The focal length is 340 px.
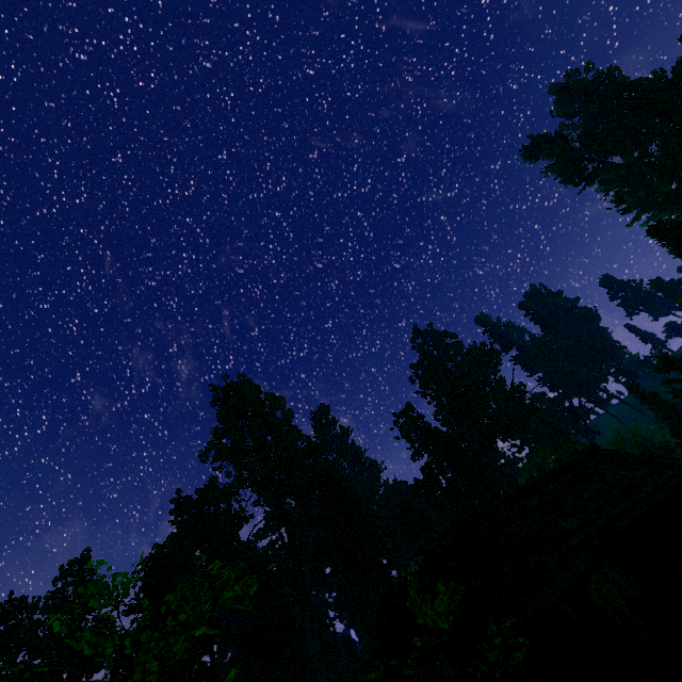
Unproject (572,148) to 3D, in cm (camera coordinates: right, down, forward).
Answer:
(5272, -4375, 7756)

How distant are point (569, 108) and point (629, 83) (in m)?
11.9

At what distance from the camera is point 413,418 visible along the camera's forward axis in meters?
66.2

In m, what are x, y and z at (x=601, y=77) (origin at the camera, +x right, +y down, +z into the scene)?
(52.24, -52.88, 68.38)

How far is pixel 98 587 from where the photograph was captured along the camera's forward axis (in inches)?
540

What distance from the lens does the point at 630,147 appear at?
69750 mm

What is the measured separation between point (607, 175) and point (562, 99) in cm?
2200

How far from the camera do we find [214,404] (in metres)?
64.1

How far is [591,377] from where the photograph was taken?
7838 cm

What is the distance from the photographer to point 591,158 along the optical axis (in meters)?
77.4

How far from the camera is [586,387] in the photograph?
79625 mm

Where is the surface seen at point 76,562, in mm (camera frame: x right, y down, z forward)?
(-35358, 29524, 45531)

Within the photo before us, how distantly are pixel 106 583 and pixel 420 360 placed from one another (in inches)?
2519

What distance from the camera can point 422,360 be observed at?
71500mm

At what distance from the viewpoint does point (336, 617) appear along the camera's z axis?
38.3 meters
